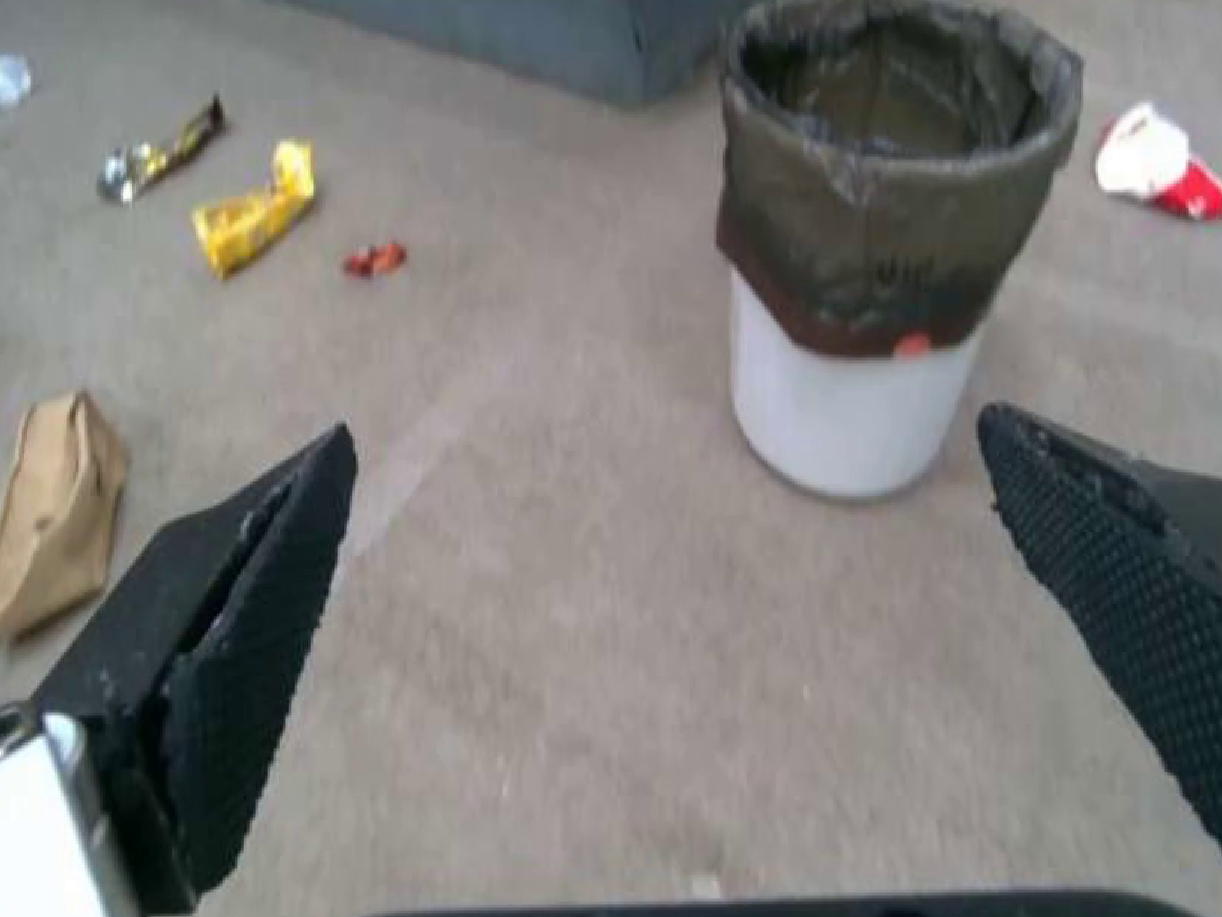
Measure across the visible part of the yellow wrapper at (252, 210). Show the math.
True size ≈ 16.9 cm
Endpoints: (203, 251), (312, 163)
Apparent size = √((312 − 203)² + (251 − 163)²) = 140 px
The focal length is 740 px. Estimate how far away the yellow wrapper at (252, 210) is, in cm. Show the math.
Depth = focal length × true size / apparent size = 740 × 16.9 / 140 = 89.3 cm
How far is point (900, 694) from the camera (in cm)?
52.0
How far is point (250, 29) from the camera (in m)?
1.34
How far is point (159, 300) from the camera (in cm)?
85.8
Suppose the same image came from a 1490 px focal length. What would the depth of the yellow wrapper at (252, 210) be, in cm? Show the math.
Depth = focal length × true size / apparent size = 1490 × 16.9 / 140 = 179.9 cm
